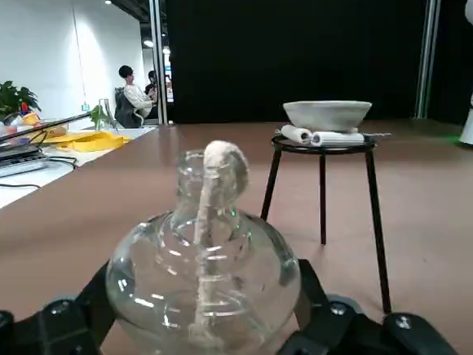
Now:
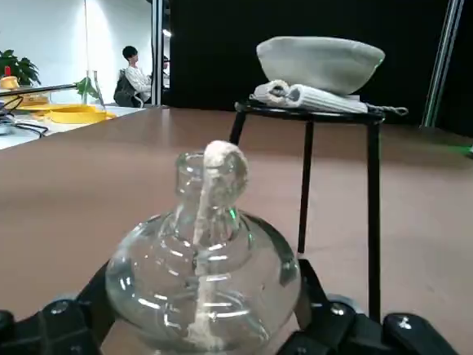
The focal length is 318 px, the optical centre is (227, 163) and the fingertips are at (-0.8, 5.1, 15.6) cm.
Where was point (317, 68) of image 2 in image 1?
[329, 120]
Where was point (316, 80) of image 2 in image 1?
[329, 126]
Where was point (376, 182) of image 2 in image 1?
[375, 197]
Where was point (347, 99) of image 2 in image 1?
[349, 134]
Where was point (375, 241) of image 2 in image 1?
[379, 240]
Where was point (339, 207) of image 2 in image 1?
[348, 205]
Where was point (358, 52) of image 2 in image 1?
[354, 107]
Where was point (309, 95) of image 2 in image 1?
[325, 138]
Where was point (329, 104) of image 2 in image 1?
[339, 141]
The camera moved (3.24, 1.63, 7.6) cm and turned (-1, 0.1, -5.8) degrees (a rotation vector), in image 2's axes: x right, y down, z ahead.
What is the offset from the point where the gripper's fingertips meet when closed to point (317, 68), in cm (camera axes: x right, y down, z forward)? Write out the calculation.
Same point in image 1: (329, 120)
Lens distortion: small
Corrected for the turn = (329, 120) rotated by (1, -0.1, 5.8) degrees = (333, 125)
Disparity in y = 125 - 68 = 57 px
Pixels from centre = 125 - 163 = -38 px
Depth = (focal length · move down - pixels from centre · move ahead) / disparity = (318 · 1.63 - (-38) · 7.6) / 57 = (518.34 - (-288.8)) / 57 = 807.14 / 57 = 14.2 cm
Right of the camera = (x - centre x) · depth / focal length = (317 - 227) · 14.2 / 318 = 4.0 cm
Down from the camera = (y - centre y) · depth / focal length = (68 - 163) · 14.2 / 318 = -4.2 cm
Offset = (right, down, depth) - fingertips = (4.0, -4.2, 14.2) - (-0.8, 5.1, 15.6) = (4.8, -9.3, -1.4) cm
Between the fingers? no
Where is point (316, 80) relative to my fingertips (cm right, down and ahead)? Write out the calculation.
Same point in image 1: (329, 126)
Lens distortion: small
Corrected for the turn = (329, 126) rotated by (1, -0.1, 5.8) degrees = (332, 131)
Disparity in y = 131 - 80 = 51 px
Pixels from centre = 131 - 163 = -32 px
Depth = (focal length · move down - pixels from centre · move ahead) / disparity = (318 · 1.63 - (-32) · 7.6) / 51 = (518.34 - (-243.2)) / 51 = 761.54 / 51 = 14.9 cm
Right of the camera = (x - centre x) · depth / focal length = (316 - 227) · 14.9 / 318 = 4.2 cm
Down from the camera = (y - centre y) · depth / focal length = (80 - 163) · 14.9 / 318 = -3.9 cm
Offset = (right, down, depth) - fingertips = (4.2, -3.9, 14.9) - (-0.8, 5.1, 15.6) = (5.0, -9.0, -0.7) cm
Between the fingers? no
